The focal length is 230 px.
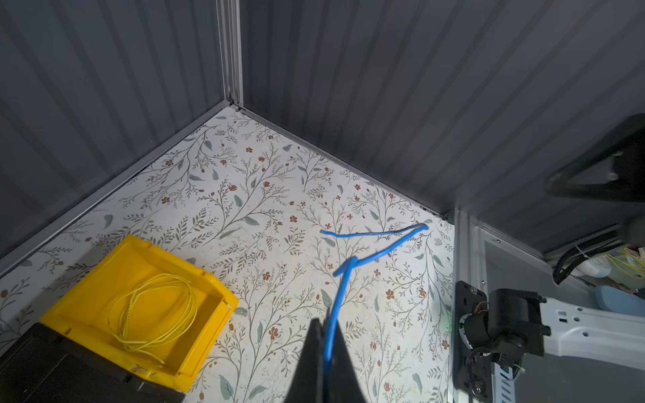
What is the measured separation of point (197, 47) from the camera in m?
0.516

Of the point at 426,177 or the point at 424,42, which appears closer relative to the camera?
the point at 424,42

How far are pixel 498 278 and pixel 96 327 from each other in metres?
0.788

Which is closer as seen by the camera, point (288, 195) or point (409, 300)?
point (409, 300)

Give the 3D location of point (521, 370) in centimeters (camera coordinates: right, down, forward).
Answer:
(39.2, 31.2, 44.5)

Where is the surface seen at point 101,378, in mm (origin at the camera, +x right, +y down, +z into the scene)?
(-291, 218, 297)

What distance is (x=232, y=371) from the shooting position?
33.8cm

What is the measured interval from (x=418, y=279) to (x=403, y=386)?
0.626 feet

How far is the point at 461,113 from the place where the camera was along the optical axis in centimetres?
48.5

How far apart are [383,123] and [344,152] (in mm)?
151

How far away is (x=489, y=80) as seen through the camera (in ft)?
1.406

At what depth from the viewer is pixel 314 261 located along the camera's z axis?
461 mm

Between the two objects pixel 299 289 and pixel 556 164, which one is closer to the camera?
pixel 299 289

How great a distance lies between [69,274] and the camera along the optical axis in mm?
351

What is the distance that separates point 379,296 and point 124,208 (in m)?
0.517

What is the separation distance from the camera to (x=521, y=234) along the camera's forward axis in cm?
62.6

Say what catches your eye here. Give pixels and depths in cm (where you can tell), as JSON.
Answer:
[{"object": "wire", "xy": [340, 296]}, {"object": "yellow bin", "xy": [87, 289], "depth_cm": 29.1}]

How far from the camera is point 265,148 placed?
23.30 inches
